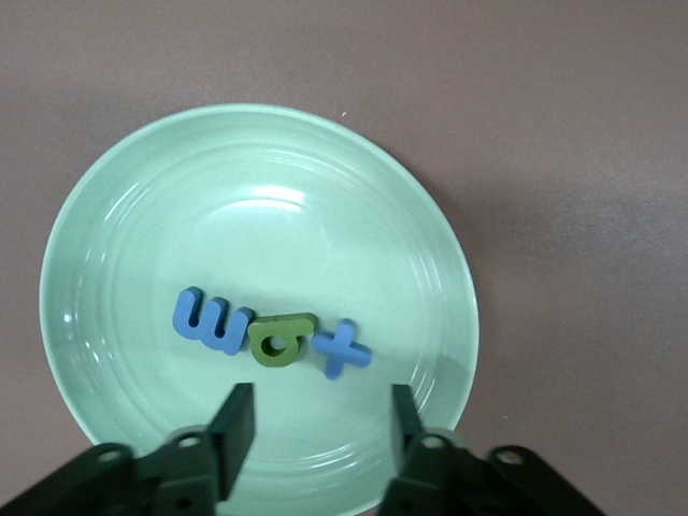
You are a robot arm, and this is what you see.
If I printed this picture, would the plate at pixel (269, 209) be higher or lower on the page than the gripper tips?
higher
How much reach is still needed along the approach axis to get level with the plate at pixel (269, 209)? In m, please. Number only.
0.038
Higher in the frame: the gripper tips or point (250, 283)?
point (250, 283)
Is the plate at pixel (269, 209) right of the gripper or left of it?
left
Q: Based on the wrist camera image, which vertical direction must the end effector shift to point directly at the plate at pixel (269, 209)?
up
